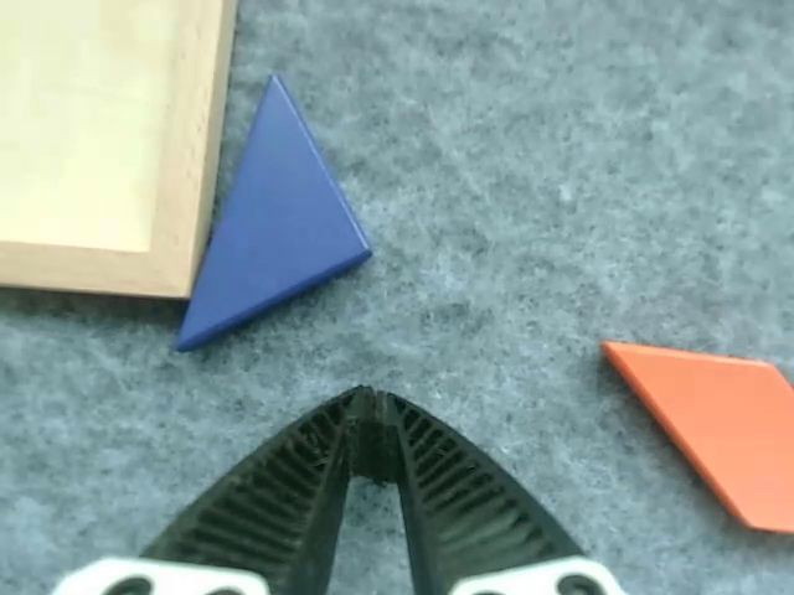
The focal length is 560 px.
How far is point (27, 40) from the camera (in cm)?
13.4
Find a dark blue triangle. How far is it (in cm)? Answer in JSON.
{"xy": [276, 223], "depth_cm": 12.3}
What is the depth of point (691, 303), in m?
0.132
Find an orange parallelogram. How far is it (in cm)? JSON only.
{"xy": [720, 423], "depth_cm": 12.1}
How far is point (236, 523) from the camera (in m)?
0.084
